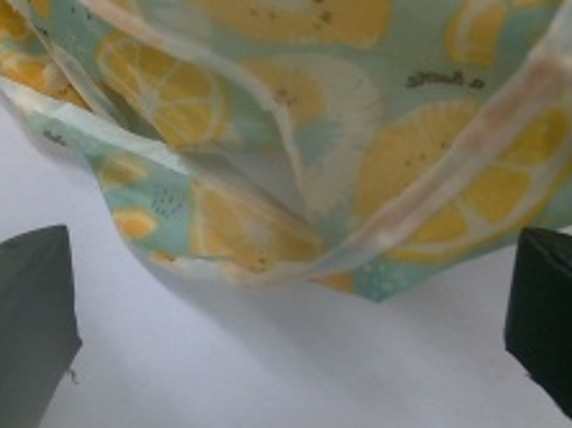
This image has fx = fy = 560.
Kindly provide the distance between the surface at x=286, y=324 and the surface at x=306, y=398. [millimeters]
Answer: 25 mm
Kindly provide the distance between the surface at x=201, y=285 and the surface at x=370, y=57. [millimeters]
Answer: 107 mm
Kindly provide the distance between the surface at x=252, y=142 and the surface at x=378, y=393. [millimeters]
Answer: 91 mm
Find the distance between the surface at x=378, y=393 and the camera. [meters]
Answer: 0.183 m
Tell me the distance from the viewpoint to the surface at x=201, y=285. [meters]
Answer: 0.191 m
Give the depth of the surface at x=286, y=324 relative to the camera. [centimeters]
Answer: 18.8 cm
